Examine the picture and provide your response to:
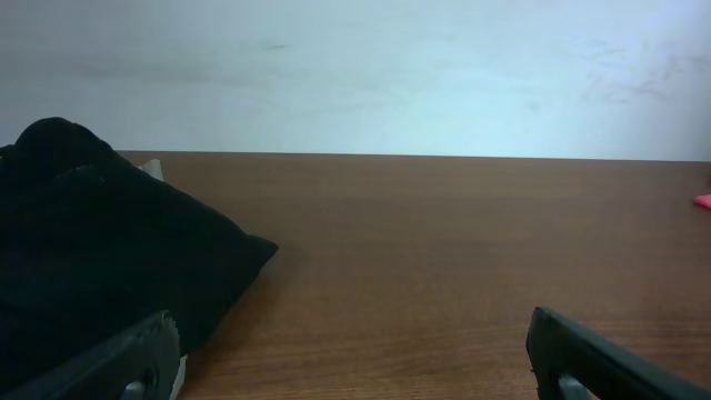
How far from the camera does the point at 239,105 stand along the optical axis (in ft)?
1.90

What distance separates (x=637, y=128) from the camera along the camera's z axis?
683mm

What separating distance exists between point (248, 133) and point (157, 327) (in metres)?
0.55

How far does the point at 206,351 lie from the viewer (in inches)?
11.01

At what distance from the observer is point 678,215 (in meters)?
0.53

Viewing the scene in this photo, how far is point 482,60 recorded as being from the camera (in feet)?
1.93

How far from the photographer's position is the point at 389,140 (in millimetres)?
638

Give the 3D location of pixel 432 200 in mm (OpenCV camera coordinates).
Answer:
(107, -1, 512)

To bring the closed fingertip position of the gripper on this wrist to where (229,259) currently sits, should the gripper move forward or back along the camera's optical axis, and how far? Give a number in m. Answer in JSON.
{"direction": "forward", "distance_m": 0.194}

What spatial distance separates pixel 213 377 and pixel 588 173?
661 mm

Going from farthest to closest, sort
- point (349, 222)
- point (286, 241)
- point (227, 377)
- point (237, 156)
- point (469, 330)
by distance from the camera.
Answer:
point (237, 156) → point (349, 222) → point (286, 241) → point (469, 330) → point (227, 377)

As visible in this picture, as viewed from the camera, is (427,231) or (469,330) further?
(427,231)

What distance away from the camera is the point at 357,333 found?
0.30 meters

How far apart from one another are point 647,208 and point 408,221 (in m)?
0.38

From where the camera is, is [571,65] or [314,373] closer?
[314,373]

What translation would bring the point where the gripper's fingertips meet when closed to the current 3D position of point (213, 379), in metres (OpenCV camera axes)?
(-0.103, 0.096, 0.165)

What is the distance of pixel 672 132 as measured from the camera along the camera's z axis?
69.7 cm

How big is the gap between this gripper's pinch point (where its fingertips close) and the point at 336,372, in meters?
0.20

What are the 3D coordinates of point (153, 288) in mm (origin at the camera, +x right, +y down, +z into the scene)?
(-143, 61, 252)

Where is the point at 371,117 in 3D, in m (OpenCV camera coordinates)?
(0.025, -0.142, 0.613)

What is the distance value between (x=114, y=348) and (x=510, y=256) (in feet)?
1.35

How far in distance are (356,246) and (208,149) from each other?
34.7cm

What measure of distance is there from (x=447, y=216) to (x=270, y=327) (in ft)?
0.90

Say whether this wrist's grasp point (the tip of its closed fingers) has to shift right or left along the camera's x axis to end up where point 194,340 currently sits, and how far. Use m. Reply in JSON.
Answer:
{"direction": "left", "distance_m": 0.111}

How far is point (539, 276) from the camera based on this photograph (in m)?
0.39

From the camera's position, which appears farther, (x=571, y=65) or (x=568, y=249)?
(x=571, y=65)

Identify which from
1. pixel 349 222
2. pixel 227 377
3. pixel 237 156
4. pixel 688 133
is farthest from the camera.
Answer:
pixel 688 133
